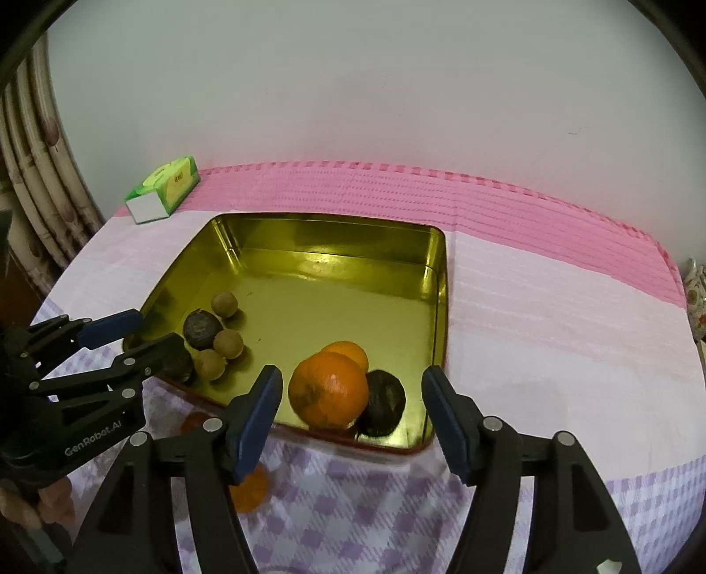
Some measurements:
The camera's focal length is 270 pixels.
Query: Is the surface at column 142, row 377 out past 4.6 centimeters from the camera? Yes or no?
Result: Yes.
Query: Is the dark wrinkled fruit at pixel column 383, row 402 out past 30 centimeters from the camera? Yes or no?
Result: No.
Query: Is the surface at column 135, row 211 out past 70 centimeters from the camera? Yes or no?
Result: No.
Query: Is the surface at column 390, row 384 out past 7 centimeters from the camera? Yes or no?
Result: Yes.
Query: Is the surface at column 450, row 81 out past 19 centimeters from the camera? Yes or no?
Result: Yes.
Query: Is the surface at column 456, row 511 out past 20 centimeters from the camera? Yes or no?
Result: No.
